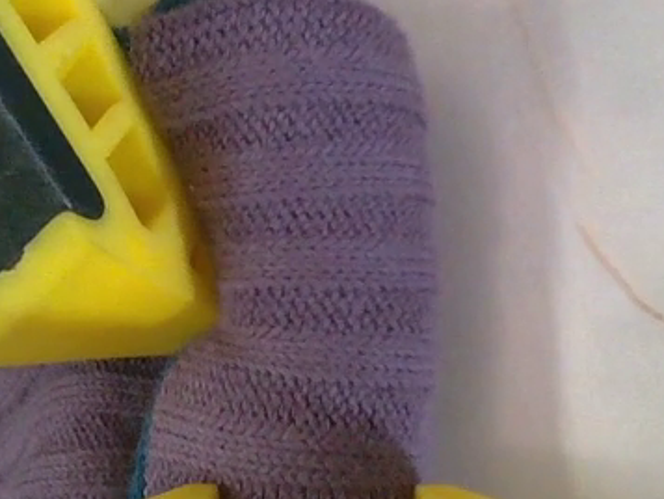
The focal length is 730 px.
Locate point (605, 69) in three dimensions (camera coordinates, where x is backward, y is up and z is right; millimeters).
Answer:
(-107, 26, 39)

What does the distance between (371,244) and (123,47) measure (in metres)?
0.039

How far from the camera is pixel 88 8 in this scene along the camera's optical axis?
0.082 meters

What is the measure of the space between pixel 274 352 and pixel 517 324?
3.9 cm

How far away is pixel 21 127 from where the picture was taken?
0.070 metres

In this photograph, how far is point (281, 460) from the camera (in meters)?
0.086

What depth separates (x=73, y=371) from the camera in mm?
123

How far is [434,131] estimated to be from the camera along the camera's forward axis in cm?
11.7

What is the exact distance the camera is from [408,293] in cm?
9.1

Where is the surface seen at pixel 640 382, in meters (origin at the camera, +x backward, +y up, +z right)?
(-0.100, -0.018, 0.042)

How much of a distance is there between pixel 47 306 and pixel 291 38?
0.043 m

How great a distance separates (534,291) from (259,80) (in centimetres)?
5.0

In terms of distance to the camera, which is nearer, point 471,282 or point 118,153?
point 118,153

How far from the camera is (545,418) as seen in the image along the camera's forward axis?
104mm

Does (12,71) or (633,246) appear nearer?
(12,71)

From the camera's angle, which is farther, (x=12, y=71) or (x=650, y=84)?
(x=650, y=84)

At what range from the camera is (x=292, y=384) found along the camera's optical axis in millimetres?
87

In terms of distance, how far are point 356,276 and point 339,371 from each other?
0.011 metres

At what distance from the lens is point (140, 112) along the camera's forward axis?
0.285 feet

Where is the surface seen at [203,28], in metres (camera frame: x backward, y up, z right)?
(-0.087, 0.026, -0.015)
